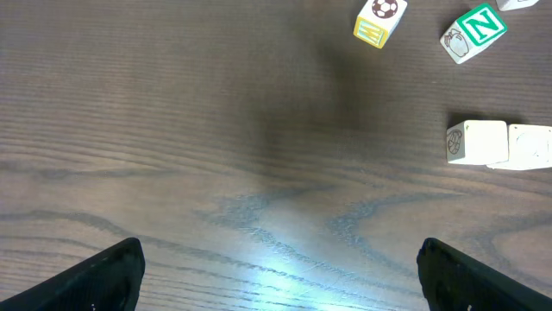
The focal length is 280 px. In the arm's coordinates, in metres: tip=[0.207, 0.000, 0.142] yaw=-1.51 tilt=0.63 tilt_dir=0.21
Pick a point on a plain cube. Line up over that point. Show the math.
Plain cube: pixel (478, 137)
Going straight down, the gripper lands at: (294, 223)
Offset right in the image ≈ 0.138 m
Offset up in the image ≈ 0.067 m
Image right, in the arm's axes = (cos(yaw), sin(yaw)) = (cos(-1.51), sin(-1.51)) = (0.061, -0.998)
Image up, in the arm's axes = (-sin(yaw), cos(yaw)) = (0.998, 0.061)
Move = offset right × image right + offset up × image up = 0.138 × (0.061, -0.998) + 0.067 × (0.998, 0.061) = (0.075, -0.134) m
New position = tip + move = (0.207, 0.000) + (0.075, -0.134) = (0.282, -0.134) m
Distance to move = √(0.075² + (-0.134)²) = 0.154 m
Lined up before moving (within 0.02 m)? 0.154 ≥ 0.02, so no
